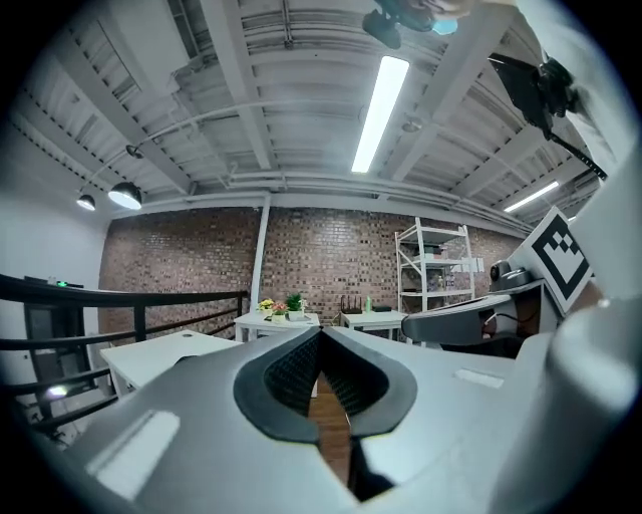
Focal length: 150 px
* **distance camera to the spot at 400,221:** 239.8 cm.
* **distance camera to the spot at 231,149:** 176.9 cm.
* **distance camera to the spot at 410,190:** 208.7 cm.
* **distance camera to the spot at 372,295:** 211.1 cm.
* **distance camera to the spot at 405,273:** 219.3 cm.
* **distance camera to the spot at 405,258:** 200.0 cm.
